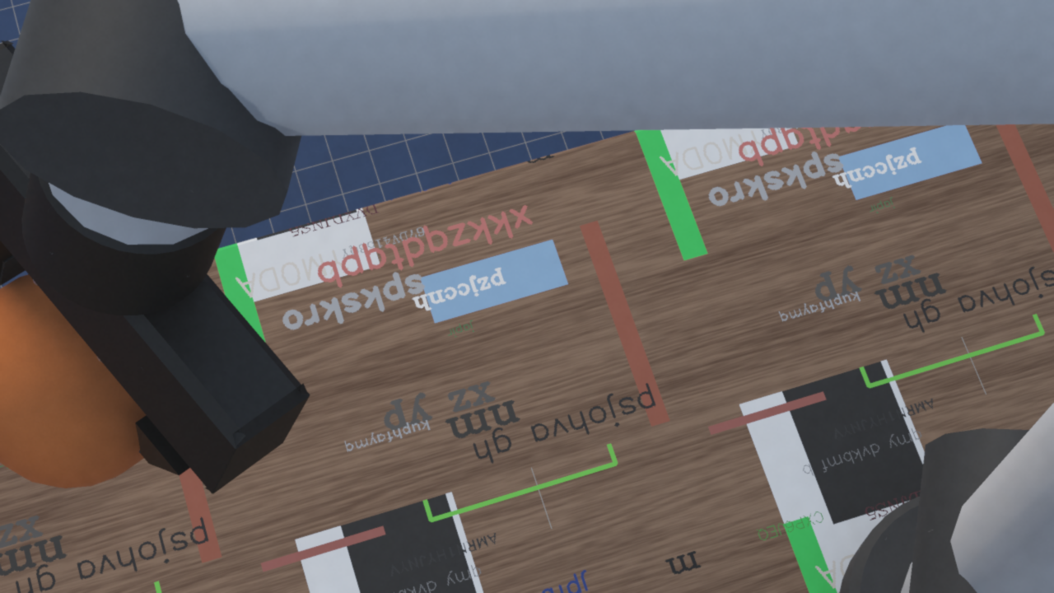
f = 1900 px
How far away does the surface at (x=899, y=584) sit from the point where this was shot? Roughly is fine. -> 77 cm
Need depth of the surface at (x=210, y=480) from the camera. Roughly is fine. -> 61 cm
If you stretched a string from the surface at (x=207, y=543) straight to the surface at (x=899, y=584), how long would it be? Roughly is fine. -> 29 cm
